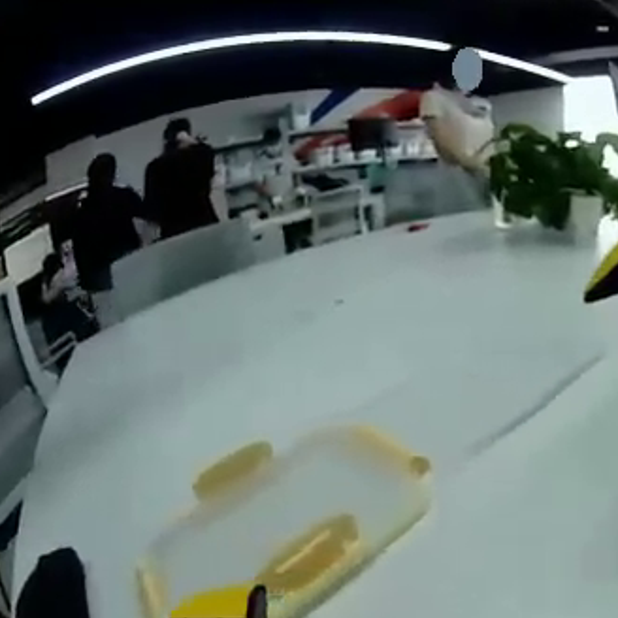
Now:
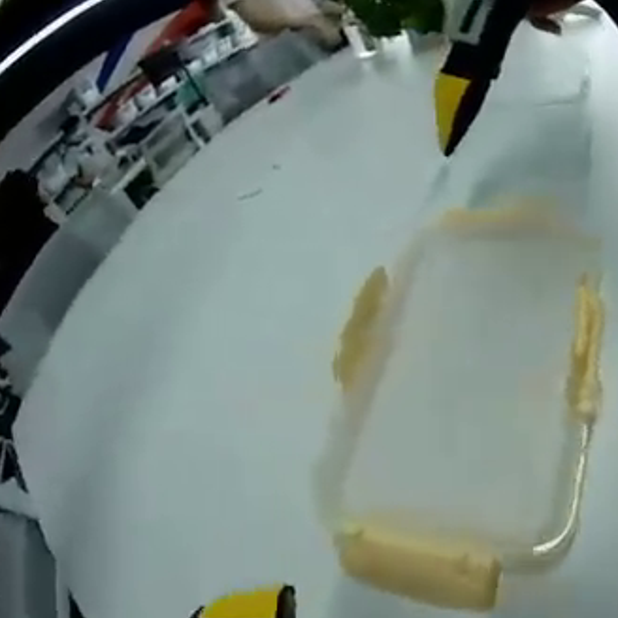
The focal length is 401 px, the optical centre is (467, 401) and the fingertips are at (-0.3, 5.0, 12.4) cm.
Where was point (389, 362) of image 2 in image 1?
[241, 507]
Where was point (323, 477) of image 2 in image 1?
[160, 543]
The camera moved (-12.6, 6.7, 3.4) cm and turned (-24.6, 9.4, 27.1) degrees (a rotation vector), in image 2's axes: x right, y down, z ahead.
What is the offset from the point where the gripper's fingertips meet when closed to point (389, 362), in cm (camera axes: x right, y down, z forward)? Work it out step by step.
Same point in image 1: (241, 507)
Lens distortion: too large to triangulate
Depth ≈ 19.7 cm
Right of the camera = (x - centre x) × depth / focal length = (389 - 467) × 19.7 / 401 = -3.8 cm
Down from the camera = (y - centre y) × depth / focal length = (362 - 401) × 19.7 / 401 = -1.9 cm
From the fingertips = (right, down, depth) - fingertips = (-3.8, -1.9, 19.7) - (-0.3, 5.0, 12.4) = (-3.5, -6.9, 7.3) cm
Between the fingers? no
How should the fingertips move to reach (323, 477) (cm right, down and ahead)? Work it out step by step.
Same point in image 1: (160, 543)
Lens distortion: too large to triangulate
Depth ≈ 17.6 cm
Right of the camera ≈ -6.7 cm
Down from the camera ≈ 3.5 cm
From the fingertips = (right, down, depth) - fingertips = (-6.7, 3.5, 17.6) - (-0.3, 5.0, 12.4) = (-6.4, -1.5, 5.2) cm
Between the fingers? no
